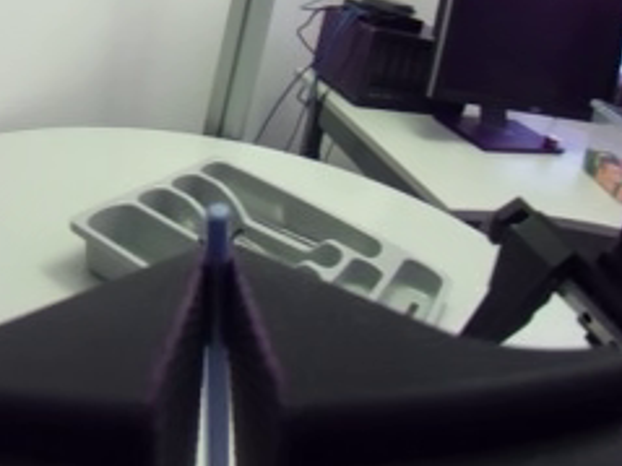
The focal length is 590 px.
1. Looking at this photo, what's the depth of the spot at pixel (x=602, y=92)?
Looks like 59.2 inches.
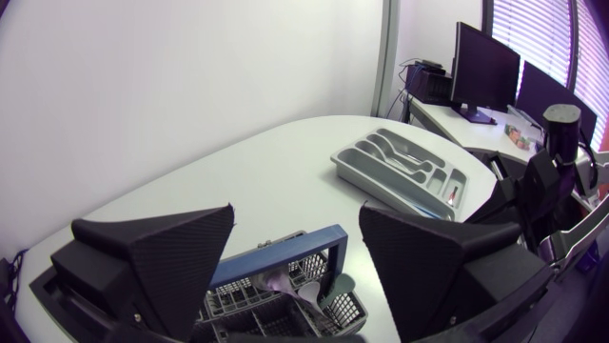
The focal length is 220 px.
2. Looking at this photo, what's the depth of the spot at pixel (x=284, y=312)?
Looks like 9.4 inches.
